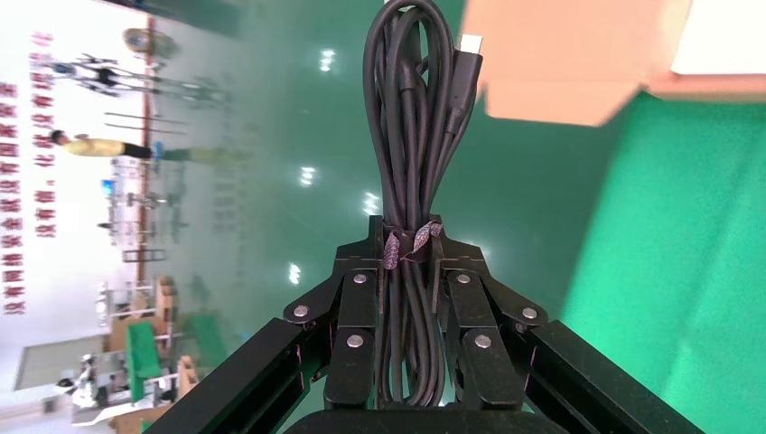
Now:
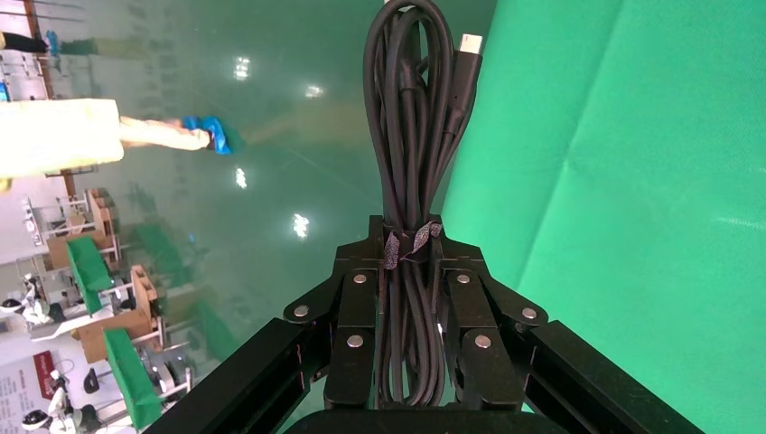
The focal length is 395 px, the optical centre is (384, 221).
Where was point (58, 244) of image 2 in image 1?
[120, 327]
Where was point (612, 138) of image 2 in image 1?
[728, 321]
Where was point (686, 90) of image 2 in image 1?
out of view
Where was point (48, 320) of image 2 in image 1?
[93, 405]
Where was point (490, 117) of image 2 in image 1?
[592, 282]
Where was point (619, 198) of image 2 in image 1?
[742, 381]
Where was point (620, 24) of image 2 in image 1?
[725, 221]
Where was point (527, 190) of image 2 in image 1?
[635, 356]
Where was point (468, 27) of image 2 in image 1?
[570, 203]
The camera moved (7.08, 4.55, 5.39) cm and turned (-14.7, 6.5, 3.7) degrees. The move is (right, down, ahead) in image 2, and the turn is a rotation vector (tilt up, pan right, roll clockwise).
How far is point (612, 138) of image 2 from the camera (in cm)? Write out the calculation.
Match in image 1: (728, 321)
Lens distortion: small
With the camera's turn undone = (728, 321) rotated by (14.7, -6.5, -3.7) degrees = (651, 195)
Shift in y = 195 − 138 = 57 px
Pixels from centre = 195 − 221 = -26 px
Depth = (focal length × move down − pixels from centre × move ahead) ÷ shift = (395 × 4.55 − (-26) × 5.39) ÷ 57 = (1797.25 − (-140.14)) ÷ 57 = 1937.39 ÷ 57 = 34.0 cm
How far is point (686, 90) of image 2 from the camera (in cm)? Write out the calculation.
Match in image 1: out of view, so can't triangulate
Depth ≈ 29.1 cm
